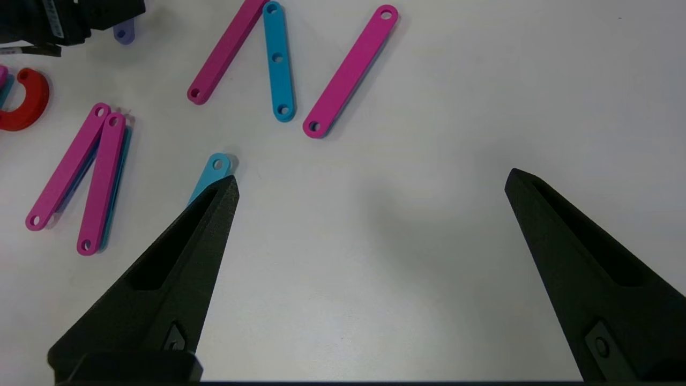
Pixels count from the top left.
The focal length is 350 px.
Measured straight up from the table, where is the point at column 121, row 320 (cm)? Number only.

20.4

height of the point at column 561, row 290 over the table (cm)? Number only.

16.4

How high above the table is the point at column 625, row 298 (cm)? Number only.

18.3

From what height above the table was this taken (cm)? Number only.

26.6

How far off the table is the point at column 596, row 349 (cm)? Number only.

17.4

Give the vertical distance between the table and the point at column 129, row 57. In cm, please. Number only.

0.0

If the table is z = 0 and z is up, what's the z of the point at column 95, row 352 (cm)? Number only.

20.8

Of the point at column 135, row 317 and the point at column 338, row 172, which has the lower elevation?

point at column 338, row 172

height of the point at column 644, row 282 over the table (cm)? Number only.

17.9

